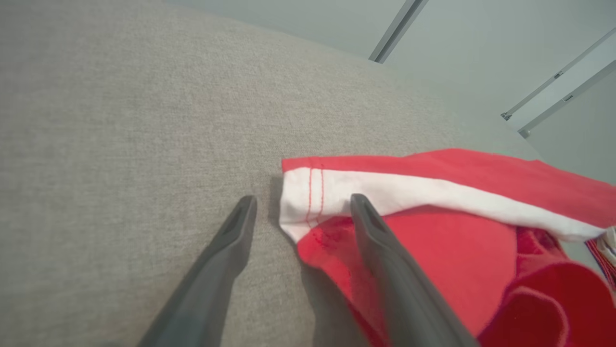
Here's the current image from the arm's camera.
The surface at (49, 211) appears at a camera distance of 8.0 cm.
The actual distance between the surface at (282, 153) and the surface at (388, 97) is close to 17.3 cm.
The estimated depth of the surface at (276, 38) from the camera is 23.8 cm.
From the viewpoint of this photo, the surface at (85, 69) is 12.1 cm away.
